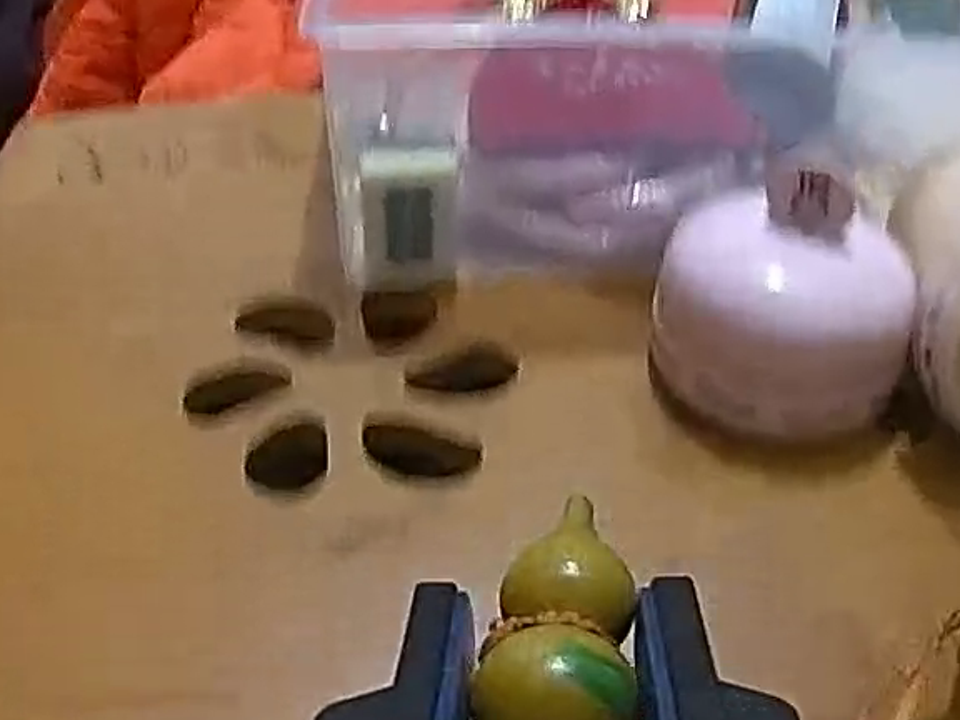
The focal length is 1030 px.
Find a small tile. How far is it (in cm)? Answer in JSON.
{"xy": [415, 207], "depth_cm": 24.8}
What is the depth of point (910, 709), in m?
0.17
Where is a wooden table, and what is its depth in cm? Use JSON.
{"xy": [92, 609], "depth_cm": 17.9}
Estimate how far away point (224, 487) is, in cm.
20.6
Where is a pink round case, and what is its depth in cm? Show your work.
Position in the image: (782, 320)
Opposite edges: (654, 301), (910, 344)
Size in the image = √((910 − 654)² + (344 − 301)²) = 260 px
Real size ≈ 5.8 cm
Distance = focal length × real size / size in the image = 1030 × 5.8 / 260 = 23.0 cm
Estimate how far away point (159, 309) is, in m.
0.25
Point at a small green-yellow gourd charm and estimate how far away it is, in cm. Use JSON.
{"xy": [557, 679], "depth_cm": 10.3}
